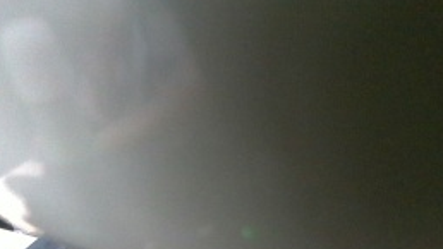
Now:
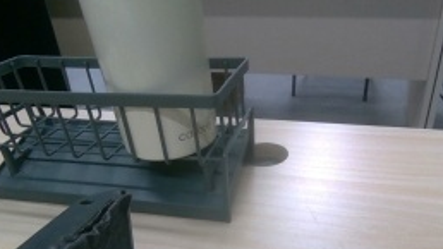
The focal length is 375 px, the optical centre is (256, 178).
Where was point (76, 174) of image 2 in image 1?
out of view
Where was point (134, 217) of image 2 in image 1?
out of view
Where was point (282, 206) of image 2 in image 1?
out of view
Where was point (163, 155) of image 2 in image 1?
out of view
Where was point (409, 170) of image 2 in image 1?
out of view
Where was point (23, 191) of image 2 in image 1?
out of view
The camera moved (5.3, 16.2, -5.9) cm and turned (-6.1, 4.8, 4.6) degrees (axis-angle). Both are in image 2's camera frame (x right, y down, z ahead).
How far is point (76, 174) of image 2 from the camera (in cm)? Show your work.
Match in image 1: out of view, so can't triangulate
Estimated depth ≈ 33.0 cm
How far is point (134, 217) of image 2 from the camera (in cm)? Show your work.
Match in image 1: out of view, so can't triangulate
Estimated depth ≈ 30.7 cm
